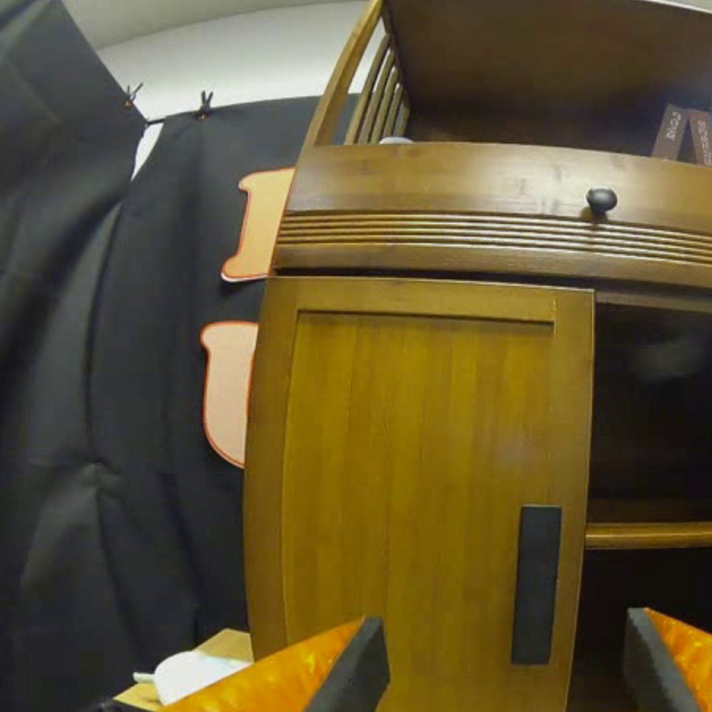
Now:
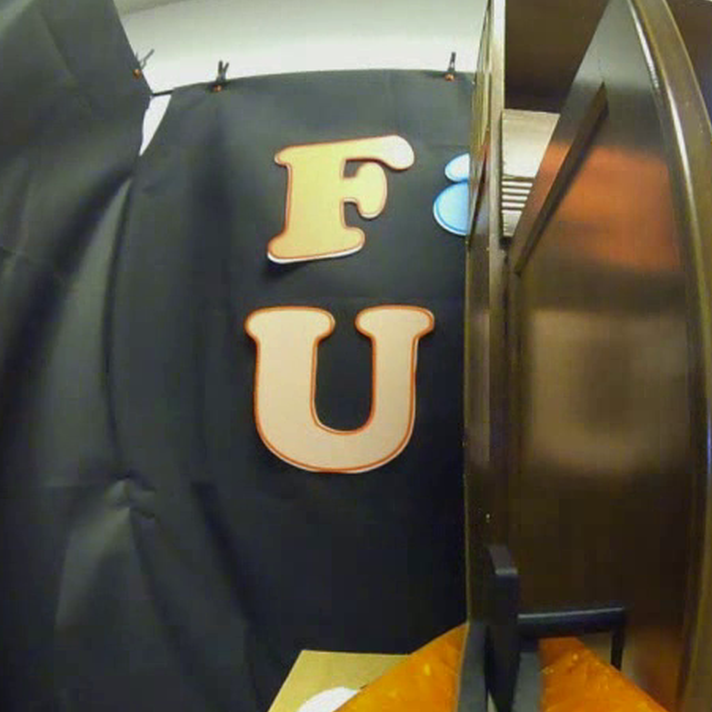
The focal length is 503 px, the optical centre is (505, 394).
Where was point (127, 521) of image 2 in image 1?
[93, 499]
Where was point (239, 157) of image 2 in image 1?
[211, 182]
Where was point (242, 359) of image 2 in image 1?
[198, 366]
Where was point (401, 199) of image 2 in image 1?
hidden
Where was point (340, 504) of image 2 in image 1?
hidden
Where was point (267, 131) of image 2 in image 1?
[237, 158]
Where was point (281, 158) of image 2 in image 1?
[244, 184]
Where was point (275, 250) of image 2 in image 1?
[227, 270]
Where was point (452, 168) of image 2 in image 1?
hidden
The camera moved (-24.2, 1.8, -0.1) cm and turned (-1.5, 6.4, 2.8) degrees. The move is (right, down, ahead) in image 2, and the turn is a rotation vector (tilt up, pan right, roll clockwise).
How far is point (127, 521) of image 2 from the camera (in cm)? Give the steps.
In image 1: (93, 499)
Lens distortion: too large to triangulate
Estimated depth ≈ 62.7 cm
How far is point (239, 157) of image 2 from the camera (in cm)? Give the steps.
In image 1: (211, 182)
Lens distortion: too large to triangulate
Estimated depth ≈ 80.9 cm
